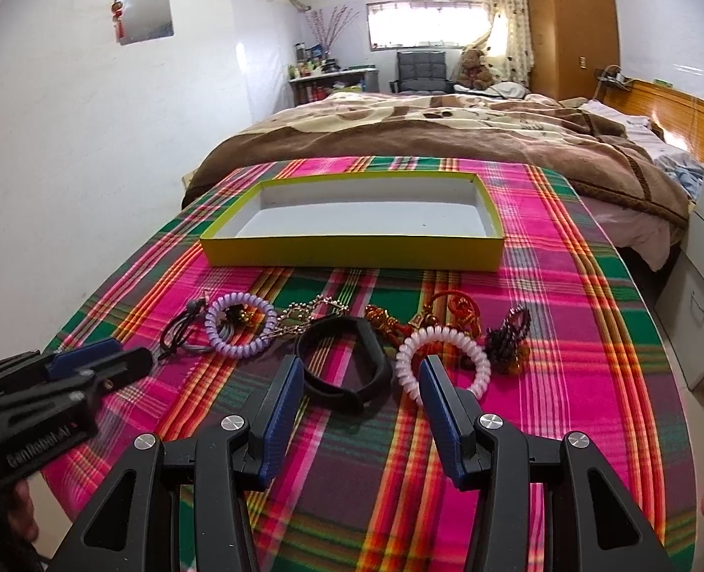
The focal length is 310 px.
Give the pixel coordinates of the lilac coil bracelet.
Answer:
(242, 323)

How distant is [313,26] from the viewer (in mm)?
2213

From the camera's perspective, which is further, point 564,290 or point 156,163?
point 156,163

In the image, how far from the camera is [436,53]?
2.11m

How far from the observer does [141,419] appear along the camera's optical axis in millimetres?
161

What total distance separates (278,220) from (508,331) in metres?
0.28

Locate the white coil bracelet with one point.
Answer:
[443,350]

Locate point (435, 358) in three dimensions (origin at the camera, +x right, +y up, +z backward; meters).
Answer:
(0.030, -0.027, -0.108)

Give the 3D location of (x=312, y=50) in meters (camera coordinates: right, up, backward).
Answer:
(-0.404, 2.337, -2.374)

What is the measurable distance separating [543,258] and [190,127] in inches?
75.22

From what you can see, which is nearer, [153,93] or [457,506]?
[457,506]

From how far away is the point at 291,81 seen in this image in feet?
7.58

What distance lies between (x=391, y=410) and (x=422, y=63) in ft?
9.78

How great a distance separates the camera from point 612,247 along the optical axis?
0.780ft

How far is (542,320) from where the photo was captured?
0.621ft

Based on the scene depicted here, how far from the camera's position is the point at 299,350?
188mm

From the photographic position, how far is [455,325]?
0.643 feet

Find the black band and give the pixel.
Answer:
[343, 368]

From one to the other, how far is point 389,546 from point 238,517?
9.6 centimetres
